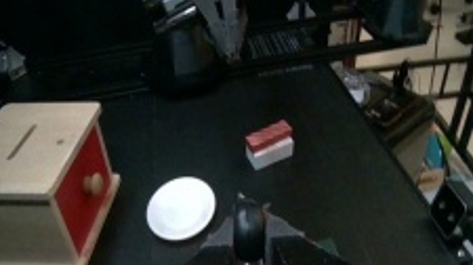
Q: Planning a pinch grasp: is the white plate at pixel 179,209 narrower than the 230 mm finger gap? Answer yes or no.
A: Yes
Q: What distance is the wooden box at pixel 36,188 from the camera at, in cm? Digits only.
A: 35.3
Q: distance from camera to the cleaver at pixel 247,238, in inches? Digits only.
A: 4.9
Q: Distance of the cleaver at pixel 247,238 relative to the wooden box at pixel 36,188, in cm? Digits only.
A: 31.8
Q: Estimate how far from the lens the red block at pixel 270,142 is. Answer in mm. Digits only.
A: 525
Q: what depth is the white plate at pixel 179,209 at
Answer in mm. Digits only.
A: 475
